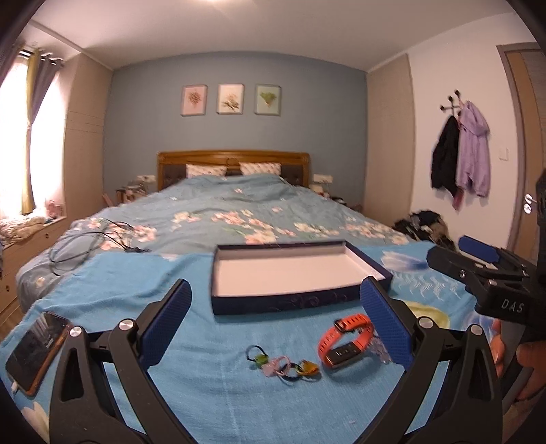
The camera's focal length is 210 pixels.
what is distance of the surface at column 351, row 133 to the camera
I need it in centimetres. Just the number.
249.6
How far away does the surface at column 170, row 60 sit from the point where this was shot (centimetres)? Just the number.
187.8
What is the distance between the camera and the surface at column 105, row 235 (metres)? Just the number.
0.690
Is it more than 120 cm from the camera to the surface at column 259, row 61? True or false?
True
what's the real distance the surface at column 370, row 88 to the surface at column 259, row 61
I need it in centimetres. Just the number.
154.1
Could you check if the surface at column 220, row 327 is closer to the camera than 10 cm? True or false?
False
